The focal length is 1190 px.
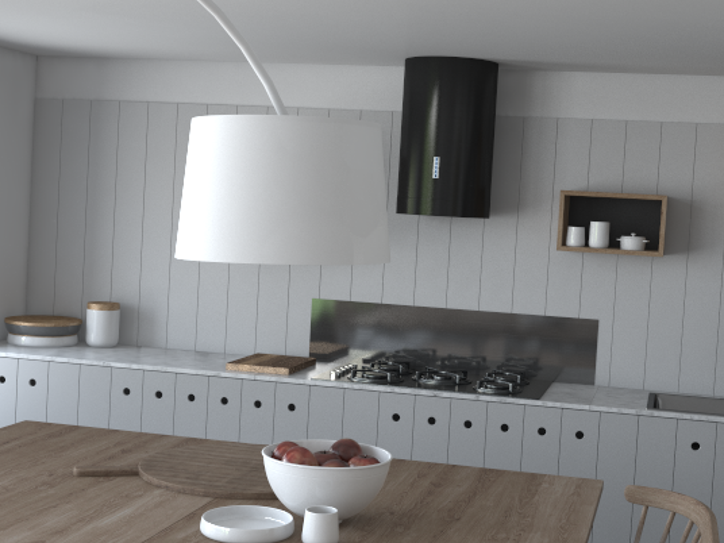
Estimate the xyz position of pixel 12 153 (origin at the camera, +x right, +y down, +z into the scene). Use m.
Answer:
(-1.69, -0.57, 5.84)

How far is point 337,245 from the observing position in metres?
2.34

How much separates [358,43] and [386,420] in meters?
1.56

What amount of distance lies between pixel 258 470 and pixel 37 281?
10.1 ft

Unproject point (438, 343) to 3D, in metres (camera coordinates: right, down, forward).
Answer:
(0.35, 0.33, 5.51)

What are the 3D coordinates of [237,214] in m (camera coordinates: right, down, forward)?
(-0.24, -0.11, 2.32)

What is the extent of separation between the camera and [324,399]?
507 cm

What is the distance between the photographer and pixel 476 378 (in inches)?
210

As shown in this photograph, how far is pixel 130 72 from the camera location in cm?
587

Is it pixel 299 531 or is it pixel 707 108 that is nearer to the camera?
pixel 299 531

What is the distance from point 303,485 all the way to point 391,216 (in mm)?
2907

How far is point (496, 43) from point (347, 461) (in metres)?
2.17

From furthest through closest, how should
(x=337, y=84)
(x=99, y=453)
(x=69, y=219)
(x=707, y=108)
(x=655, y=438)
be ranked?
(x=69, y=219), (x=337, y=84), (x=707, y=108), (x=655, y=438), (x=99, y=453)

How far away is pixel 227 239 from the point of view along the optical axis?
7.65ft

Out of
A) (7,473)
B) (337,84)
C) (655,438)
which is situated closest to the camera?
(7,473)

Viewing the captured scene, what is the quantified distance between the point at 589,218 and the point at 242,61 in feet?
5.92

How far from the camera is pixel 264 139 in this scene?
2318mm

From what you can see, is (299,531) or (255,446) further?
(255,446)

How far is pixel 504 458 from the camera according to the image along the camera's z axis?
4.88 meters

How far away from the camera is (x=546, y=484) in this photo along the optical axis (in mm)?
3377

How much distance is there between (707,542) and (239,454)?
4.57 feet

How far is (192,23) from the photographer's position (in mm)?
4502

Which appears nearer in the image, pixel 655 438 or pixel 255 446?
pixel 255 446
